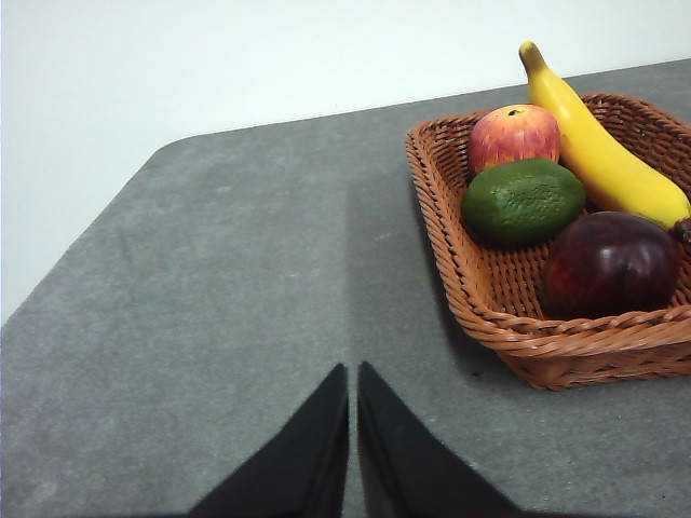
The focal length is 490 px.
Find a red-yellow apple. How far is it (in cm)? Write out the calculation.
Pixel: (513, 136)
Edge pixels: (469, 143), (558, 130)
Size in the image = sqrt((558 - 469)**2 + (143 - 130)**2) = 90 px
True size ~ 6.4 cm
Depth = focal length * true size / size in the image = 490 * 6.4 / 90 = 34.8 cm
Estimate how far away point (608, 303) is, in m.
0.239
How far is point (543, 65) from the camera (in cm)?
38.8
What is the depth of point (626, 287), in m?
0.234
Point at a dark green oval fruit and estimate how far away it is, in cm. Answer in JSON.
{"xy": [524, 199], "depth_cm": 31.2}
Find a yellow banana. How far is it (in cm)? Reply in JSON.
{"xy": [599, 151], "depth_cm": 35.3}
